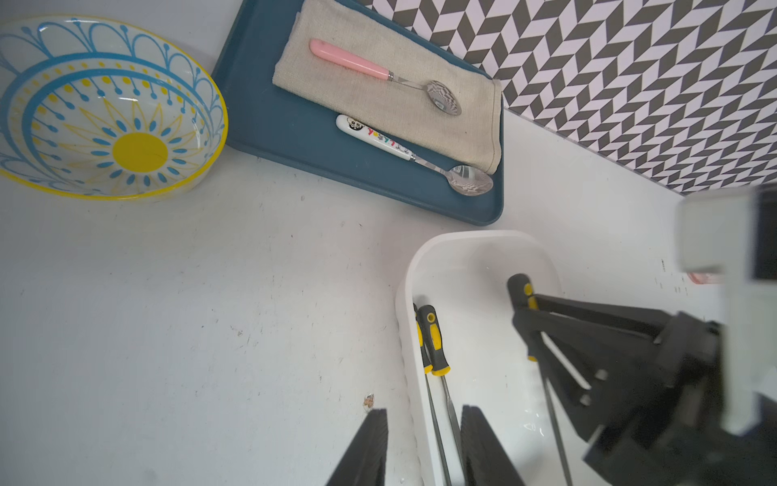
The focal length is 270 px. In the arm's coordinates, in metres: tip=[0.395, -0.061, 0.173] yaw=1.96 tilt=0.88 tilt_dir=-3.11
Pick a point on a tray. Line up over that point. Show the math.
Tray: at (273, 126)
Where the gripper would land: (333, 378)
Error right in the picture ≈ -0.080 m
Error up in the picture ≈ 0.224 m
Picture right, in the arm's axes = (cos(yaw), sin(yaw)) = (cos(1.96), sin(1.96)) = (-0.379, 0.925)
Picture up, in the arm's axes = (-sin(yaw), cos(yaw)) = (-0.925, -0.379)
Move = error right × picture right + error up × picture up = -0.080 × (-0.379, 0.925) + 0.224 × (-0.925, -0.379) = (-0.177, -0.159) m
New position = tip + move = (0.395, -0.061) + (-0.177, -0.159) = (0.218, -0.220) m
Length of the move = √((-0.177)² + (-0.159)²) = 0.238 m
Lined up before moving (within 0.02 m)? 0.238 ≥ 0.02, so no
